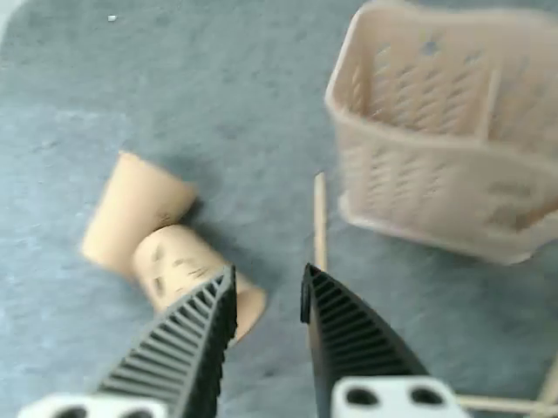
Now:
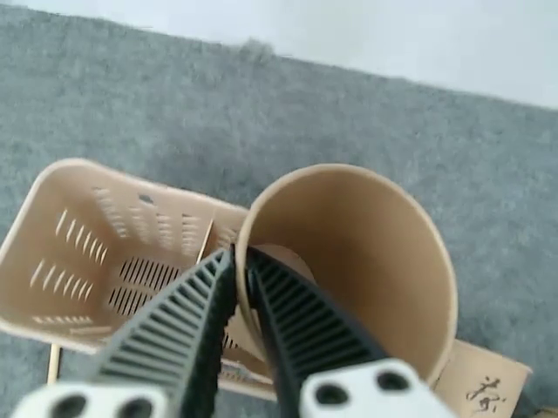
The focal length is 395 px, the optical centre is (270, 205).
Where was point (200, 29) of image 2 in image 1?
out of view
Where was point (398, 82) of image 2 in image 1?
out of view
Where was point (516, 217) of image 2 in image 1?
out of view
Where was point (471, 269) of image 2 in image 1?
out of view
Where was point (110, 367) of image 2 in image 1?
on the gripper
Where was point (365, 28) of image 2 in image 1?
out of view
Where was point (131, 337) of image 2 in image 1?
on the gripper
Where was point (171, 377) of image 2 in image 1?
on the gripper
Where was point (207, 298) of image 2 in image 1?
on the gripper
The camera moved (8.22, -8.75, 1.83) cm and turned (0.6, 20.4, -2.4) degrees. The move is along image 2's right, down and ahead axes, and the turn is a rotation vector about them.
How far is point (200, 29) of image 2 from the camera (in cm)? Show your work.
In image 1: out of view, so can't triangulate
Depth by eye ≈ 42.5 cm
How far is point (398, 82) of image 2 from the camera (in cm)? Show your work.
In image 1: out of view, so can't triangulate
Depth by eye ≈ 44.2 cm
